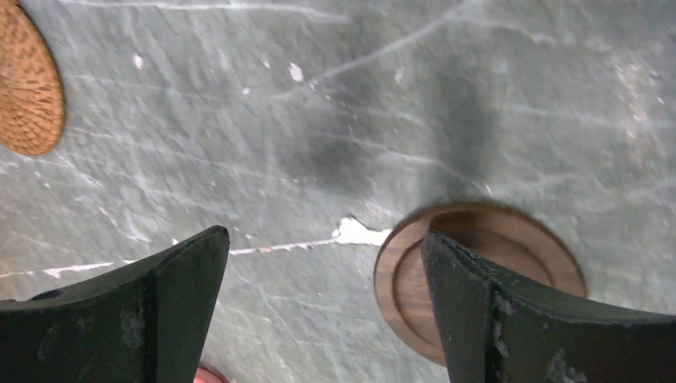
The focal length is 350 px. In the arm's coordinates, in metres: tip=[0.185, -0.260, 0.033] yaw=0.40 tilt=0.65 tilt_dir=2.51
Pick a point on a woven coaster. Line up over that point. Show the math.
Woven coaster: at (31, 92)
Where the gripper would land: (343, 213)
Error right in the image ≈ -0.207 m
Error up in the image ≈ 0.053 m
Image right, in the arm's axes = (cos(yaw), sin(yaw)) = (cos(0.40), sin(0.40)) = (0.921, 0.389)
Image up, in the arm's axes = (-sin(yaw), cos(yaw)) = (-0.389, 0.921)
Move = error right * image right + error up * image up = -0.207 * (0.921, 0.389) + 0.053 * (-0.389, 0.921) = (-0.211, -0.032) m
Goal = tip + move = (0.185, -0.260) + (-0.211, -0.032) = (-0.026, -0.292) m
Length of the move = sqrt((-0.211)^2 + (-0.032)^2) = 0.213 m
Already lined up (within 0.02 m)? 0.213 >= 0.02, so no
